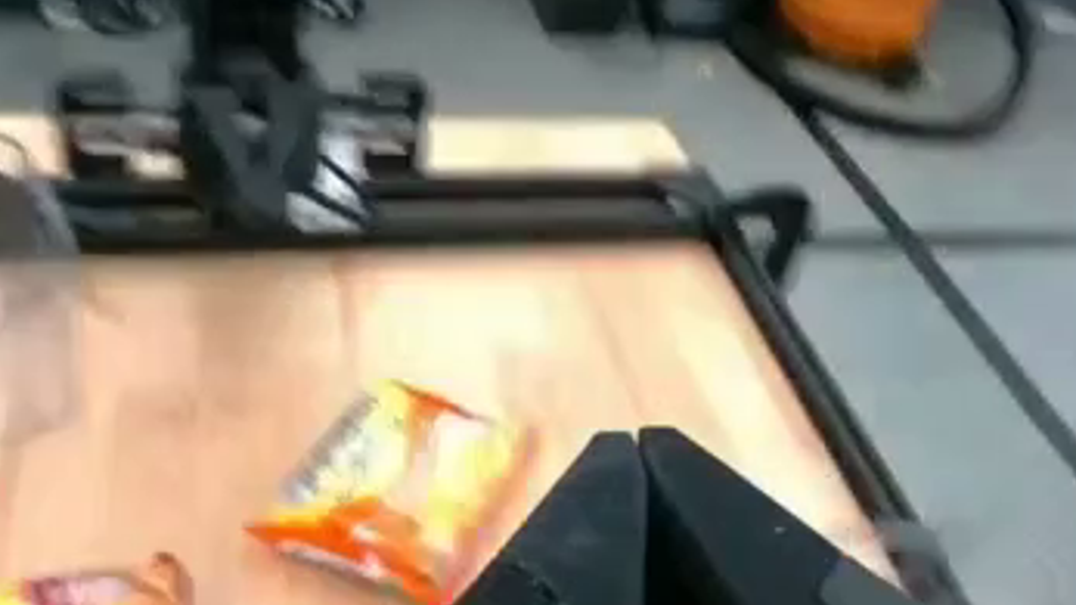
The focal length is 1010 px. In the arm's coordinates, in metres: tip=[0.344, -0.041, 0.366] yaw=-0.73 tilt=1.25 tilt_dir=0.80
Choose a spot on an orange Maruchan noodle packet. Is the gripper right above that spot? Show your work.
Orange Maruchan noodle packet: at (398, 482)
Where the gripper would land: below the image
Offset right in the image ≈ -0.041 m
Offset up in the image ≈ 0.278 m
Image right, in the arm's axes = (cos(yaw), sin(yaw)) = (cos(-0.73), sin(-0.73)) = (0.745, -0.667)
Image up, in the arm's axes = (-sin(yaw), cos(yaw)) = (0.667, 0.745)
Move = offset right * image right + offset up * image up = -0.041 * (0.745, -0.667) + 0.278 * (0.667, 0.745) = (0.155, 0.234) m
New position = tip + move = (0.344, -0.041) + (0.155, 0.234) = (0.499, 0.193) m
Length of the move = sqrt(0.155^2 + 0.234^2) = 0.281 m
Lined up (within 0.02 m)? 0.281 >= 0.02, so no
